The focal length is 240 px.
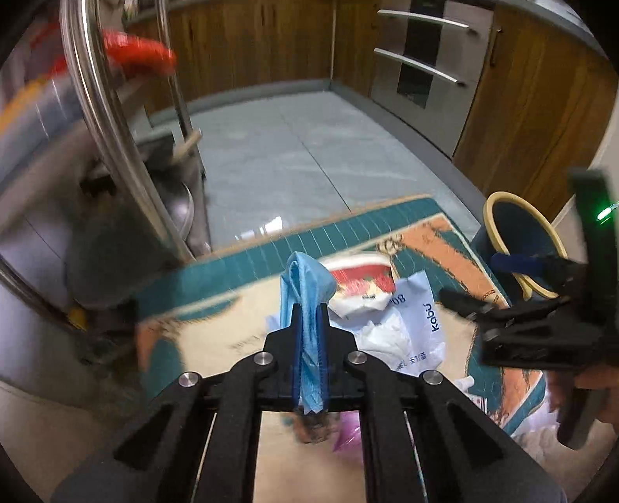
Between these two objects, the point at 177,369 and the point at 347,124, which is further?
the point at 347,124

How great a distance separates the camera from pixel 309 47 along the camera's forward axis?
1.080 meters

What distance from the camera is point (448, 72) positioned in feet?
1.792

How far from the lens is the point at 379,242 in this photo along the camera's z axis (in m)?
0.334

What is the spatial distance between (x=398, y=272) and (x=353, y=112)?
1172 millimetres

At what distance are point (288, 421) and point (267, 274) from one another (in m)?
0.179

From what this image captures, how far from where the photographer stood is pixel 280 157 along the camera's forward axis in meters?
0.860

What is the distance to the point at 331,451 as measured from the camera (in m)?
0.181

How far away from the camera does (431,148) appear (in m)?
0.800

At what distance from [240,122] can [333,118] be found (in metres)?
0.476

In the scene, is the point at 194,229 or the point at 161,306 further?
the point at 194,229

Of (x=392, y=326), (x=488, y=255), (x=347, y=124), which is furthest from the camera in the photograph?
(x=347, y=124)

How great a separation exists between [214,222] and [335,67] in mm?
1292

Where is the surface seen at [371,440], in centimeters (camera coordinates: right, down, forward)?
(1.5, 4.5, 4.3)

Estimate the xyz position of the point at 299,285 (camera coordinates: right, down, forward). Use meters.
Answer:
(-0.005, 0.017, 0.121)

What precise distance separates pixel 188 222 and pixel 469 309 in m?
0.400

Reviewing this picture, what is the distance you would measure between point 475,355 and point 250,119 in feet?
4.254

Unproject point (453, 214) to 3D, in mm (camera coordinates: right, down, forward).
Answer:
(492, -128, 711)

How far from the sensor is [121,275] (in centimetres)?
29.9

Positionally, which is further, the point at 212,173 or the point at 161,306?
the point at 212,173

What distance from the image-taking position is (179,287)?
27.7 centimetres

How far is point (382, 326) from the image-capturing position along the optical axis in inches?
7.93

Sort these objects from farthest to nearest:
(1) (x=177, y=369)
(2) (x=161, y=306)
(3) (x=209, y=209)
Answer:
1. (3) (x=209, y=209)
2. (2) (x=161, y=306)
3. (1) (x=177, y=369)
